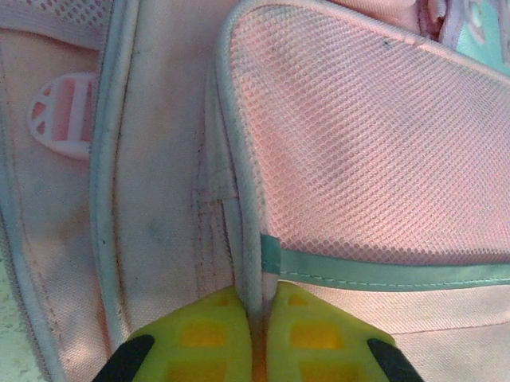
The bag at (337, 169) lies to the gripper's right.
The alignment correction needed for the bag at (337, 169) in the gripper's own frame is 25 mm right and 33 mm up.
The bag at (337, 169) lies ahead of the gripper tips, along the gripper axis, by 26 mm.
